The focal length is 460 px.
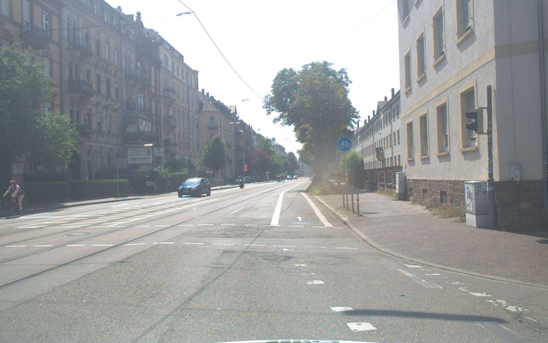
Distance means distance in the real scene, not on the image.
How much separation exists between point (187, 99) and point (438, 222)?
70660mm

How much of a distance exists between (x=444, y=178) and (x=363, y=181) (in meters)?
24.5

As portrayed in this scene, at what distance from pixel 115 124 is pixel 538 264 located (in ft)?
159

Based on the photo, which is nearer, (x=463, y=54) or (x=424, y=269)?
(x=424, y=269)

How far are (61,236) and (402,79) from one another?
16.3m

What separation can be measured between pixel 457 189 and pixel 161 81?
5786cm

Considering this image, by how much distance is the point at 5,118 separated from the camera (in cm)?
2460

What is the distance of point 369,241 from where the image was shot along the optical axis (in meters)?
11.3

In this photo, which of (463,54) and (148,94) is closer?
(463,54)

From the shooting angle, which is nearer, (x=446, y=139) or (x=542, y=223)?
(x=542, y=223)

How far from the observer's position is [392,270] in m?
7.74

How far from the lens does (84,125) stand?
137 feet

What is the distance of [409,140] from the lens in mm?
21526

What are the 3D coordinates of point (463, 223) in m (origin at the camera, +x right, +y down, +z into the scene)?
(4.91, 1.39, 12.26)

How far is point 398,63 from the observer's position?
22.9 m

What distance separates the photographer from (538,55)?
10559mm

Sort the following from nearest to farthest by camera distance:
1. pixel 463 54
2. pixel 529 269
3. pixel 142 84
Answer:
pixel 529 269
pixel 463 54
pixel 142 84

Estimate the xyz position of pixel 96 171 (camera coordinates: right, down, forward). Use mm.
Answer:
(-18057, 249, 45642)

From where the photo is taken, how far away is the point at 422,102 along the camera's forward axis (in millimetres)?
18323

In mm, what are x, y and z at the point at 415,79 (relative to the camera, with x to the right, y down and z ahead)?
(5822, -3610, 19618)

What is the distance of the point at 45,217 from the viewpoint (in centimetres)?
2011

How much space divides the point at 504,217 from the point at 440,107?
6.26m

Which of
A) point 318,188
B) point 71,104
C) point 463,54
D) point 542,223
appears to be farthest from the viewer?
point 71,104
